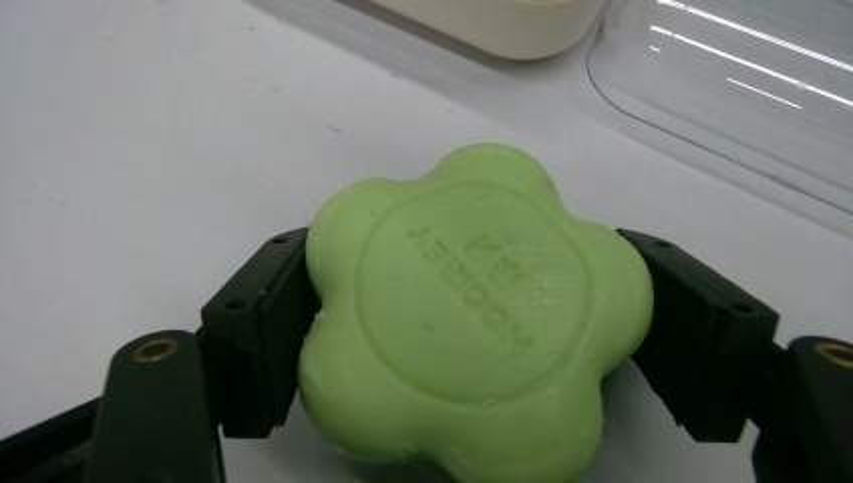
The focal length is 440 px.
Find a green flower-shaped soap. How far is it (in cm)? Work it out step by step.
Location: (483, 292)
Edges: (322, 303), (645, 324)
Apparent span = √((645 − 322)² + (324 − 303)²) = 324 px
Actual span ≈ 4.9 cm
Depth = focal length × actual span / apparent span = 440 × 4.9 / 324 = 6.7 cm
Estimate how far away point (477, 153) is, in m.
0.074
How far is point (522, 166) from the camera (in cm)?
7.3
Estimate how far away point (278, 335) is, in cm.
6.9
